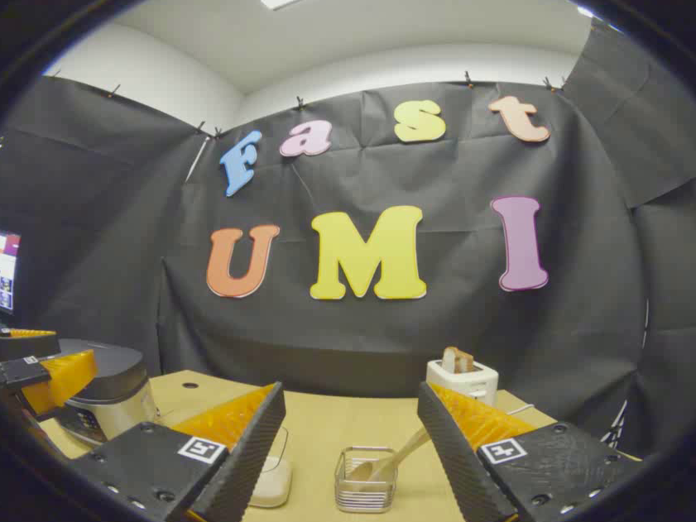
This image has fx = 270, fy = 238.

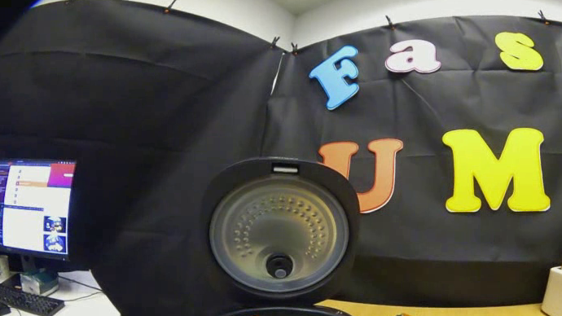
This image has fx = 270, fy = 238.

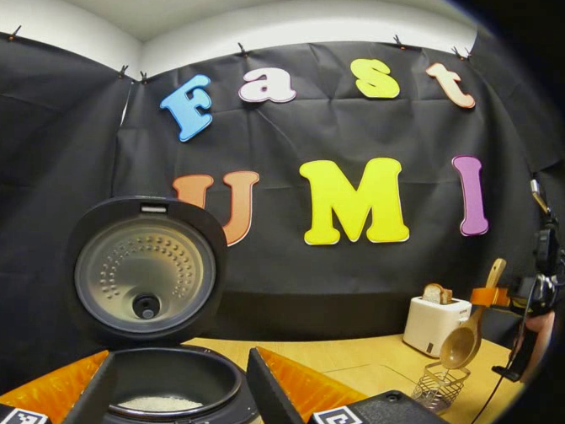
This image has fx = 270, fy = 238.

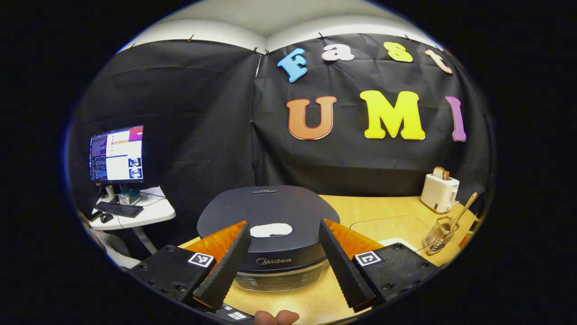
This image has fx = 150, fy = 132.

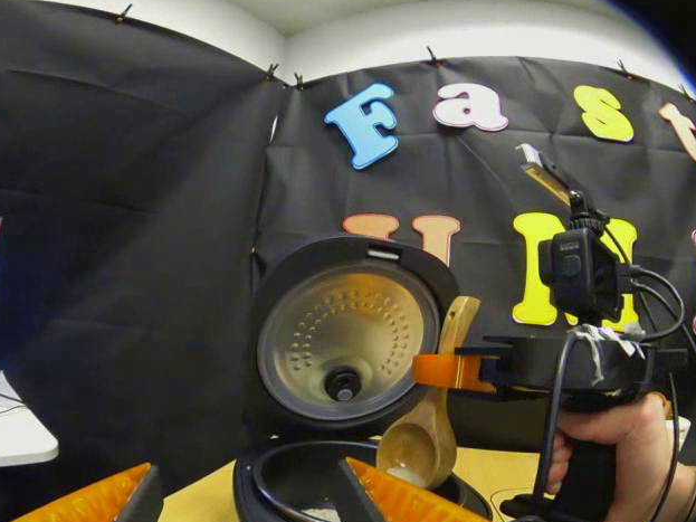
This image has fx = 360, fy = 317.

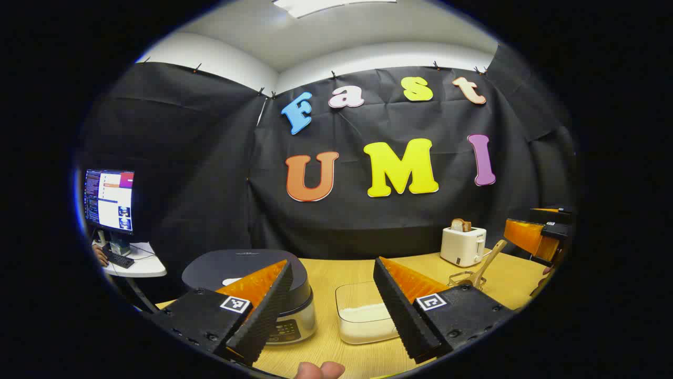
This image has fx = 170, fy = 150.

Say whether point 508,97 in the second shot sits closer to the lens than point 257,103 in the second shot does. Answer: yes
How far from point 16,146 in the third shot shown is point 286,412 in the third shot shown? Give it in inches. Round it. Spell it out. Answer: forty inches
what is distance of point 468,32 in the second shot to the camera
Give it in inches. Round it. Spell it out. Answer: twenty-eight inches
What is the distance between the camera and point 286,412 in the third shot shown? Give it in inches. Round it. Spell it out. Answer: three inches
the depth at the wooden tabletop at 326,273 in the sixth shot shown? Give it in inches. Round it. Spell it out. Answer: twenty-three inches
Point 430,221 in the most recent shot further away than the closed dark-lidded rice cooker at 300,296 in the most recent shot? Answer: yes
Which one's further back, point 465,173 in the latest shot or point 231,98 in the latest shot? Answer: point 231,98 in the latest shot
